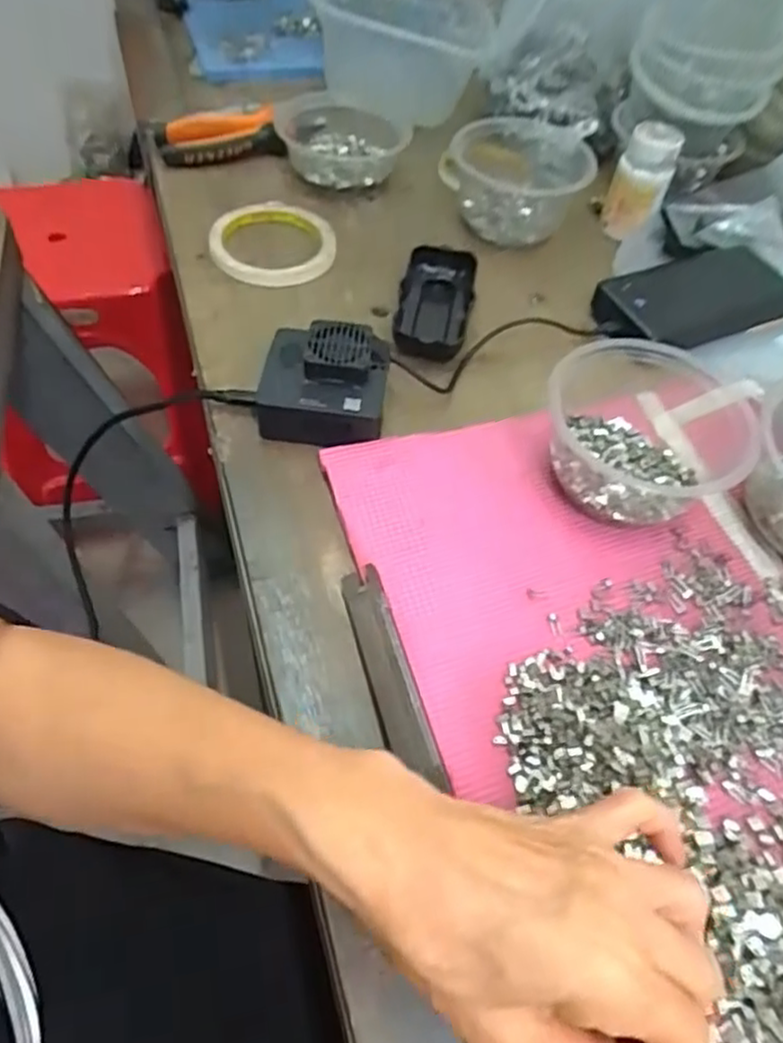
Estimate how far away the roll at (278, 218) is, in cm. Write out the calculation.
Endpoints: (208, 244), (336, 244)
True size ~ 10.3 cm
Size in the image = 336 - 208 = 128 px
Focal length ~ 700 px
Distance from the camera = focal length * true size / size in the image = 700 * 10.3 / 128 = 56.3 cm
